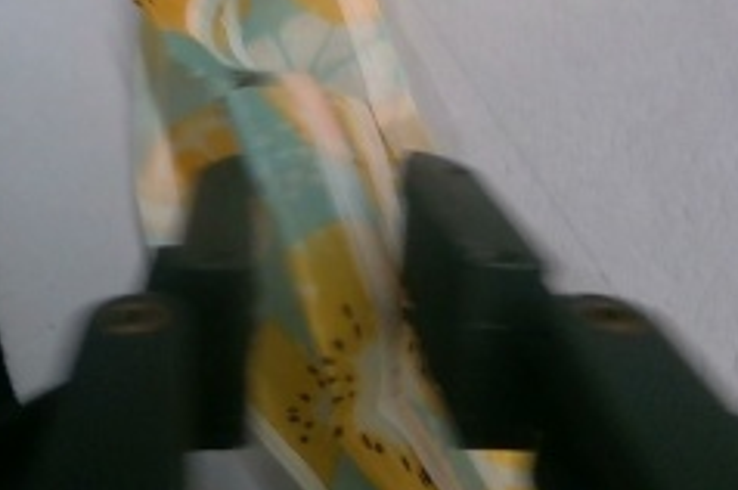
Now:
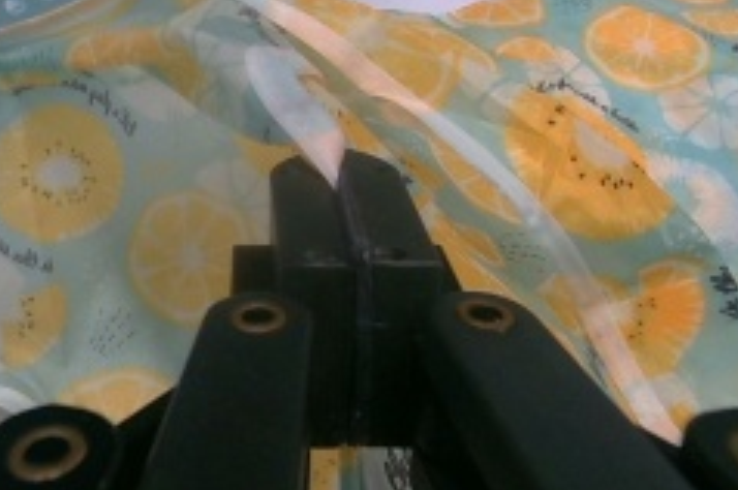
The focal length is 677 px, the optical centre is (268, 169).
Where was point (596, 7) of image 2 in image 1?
out of view
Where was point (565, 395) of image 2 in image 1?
on the gripper
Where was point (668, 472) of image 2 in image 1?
on the gripper
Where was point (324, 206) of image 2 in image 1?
on the gripper
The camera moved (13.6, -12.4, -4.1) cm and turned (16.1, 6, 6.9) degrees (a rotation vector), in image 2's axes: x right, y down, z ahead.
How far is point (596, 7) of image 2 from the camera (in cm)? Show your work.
In image 1: out of view, so can't triangulate
Estimated depth ~ 31.7 cm
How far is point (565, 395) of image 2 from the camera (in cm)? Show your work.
In image 1: it moves with the camera, so can't triangulate
Estimated depth ~ 5.9 cm
